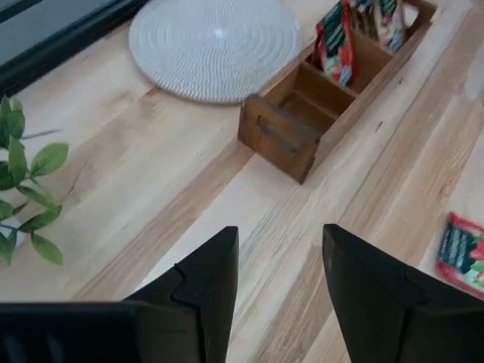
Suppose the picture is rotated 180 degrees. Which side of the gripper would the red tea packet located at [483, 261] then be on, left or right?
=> left
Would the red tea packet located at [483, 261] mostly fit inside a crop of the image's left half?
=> no
